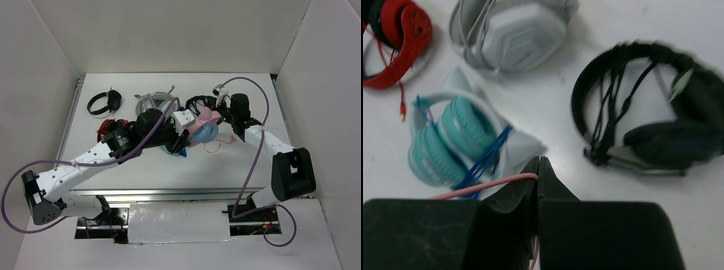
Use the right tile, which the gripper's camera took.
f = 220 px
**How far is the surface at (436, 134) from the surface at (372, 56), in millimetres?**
309 millimetres

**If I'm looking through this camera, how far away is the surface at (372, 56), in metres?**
0.432 metres

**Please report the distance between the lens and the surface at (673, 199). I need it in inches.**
10.2 inches

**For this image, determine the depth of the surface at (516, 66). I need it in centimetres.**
31.6 centimetres

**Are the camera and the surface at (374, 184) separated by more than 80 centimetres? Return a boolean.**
false

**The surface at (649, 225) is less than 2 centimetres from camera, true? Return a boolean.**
false

